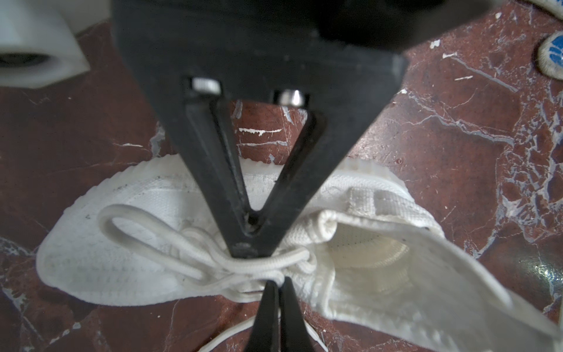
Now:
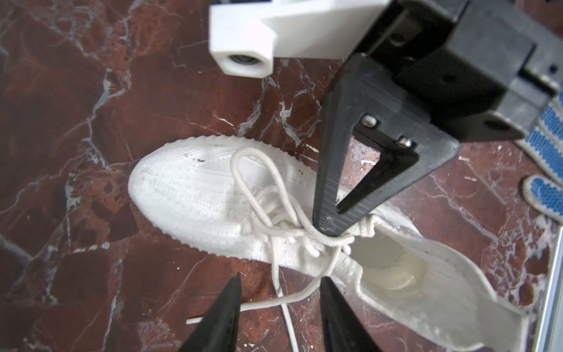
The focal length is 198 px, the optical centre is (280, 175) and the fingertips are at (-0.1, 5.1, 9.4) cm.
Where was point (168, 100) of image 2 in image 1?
[52, 151]
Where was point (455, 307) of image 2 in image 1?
[456, 303]
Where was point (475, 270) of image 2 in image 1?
[472, 267]
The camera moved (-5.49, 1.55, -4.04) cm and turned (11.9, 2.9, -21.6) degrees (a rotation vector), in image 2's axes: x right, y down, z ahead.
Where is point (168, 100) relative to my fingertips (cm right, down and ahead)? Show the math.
Same point in image 1: (52, 151)
Lens distortion: small
Corrected for the turn = (52, 151) rotated by (-11.9, -2.9, 21.6) degrees = (58, 106)
Parallax in x = 58 - 168 = -110 px
Pixels from centre = 58 - 280 = -222 px
Depth = (focal length * move right - pixels from centre * move ahead) / parallax = (198 * (-5.49) - (-222) * (-4.04)) / (-110) = (-1087.02 - 896.88) / (-110) = -1983.9 / (-110) = 18.0 cm
Right of the camera ~ -10.2 cm
Down from the camera ~ -6.4 cm
Offset = (right, down, depth) - fingertips = (-10.2, -6.4, 18.0) - (-0.1, 5.1, 9.4) = (-10.1, -11.5, 8.6) cm
Between the fingers? no
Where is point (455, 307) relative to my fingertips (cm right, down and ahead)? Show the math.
Same point in image 1: (456, 303)
Lens distortion: small
Corrected for the turn = (456, 303) rotated by (-11.9, -2.9, 21.6) degrees = (398, 433)
Parallax in y = 433 - 307 = 126 px
Pixels from centre = 433 - 175 = 258 px
Depth = (focal length * move down - pixels from centre * move ahead) / parallax = (198 * 1.55 - 258 * (-4.04)) / 126 = (306.9 - (-1042.32)) / 126 = 1349.22 / 126 = 10.7 cm
Right of the camera ~ 9.5 cm
Down from the camera ~ 6.7 cm
Offset = (right, down, depth) - fingertips = (9.5, 6.7, 10.7) - (-0.1, 5.1, 9.4) = (9.6, 1.6, 1.3) cm
Between the fingers? no
